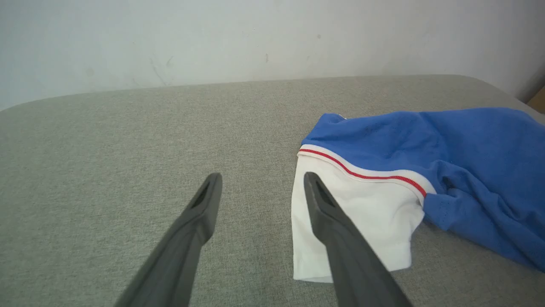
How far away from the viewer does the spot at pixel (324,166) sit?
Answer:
0.226 metres.
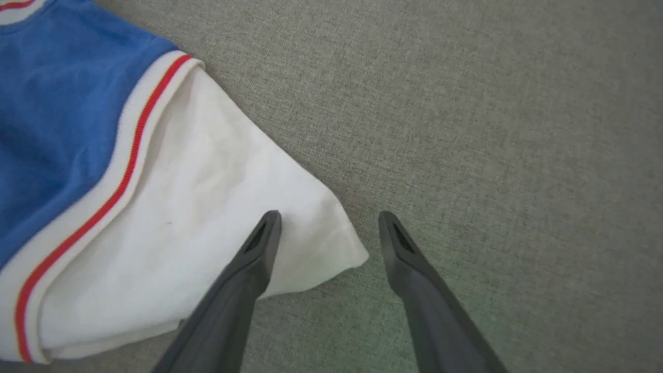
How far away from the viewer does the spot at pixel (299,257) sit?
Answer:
0.108 metres.
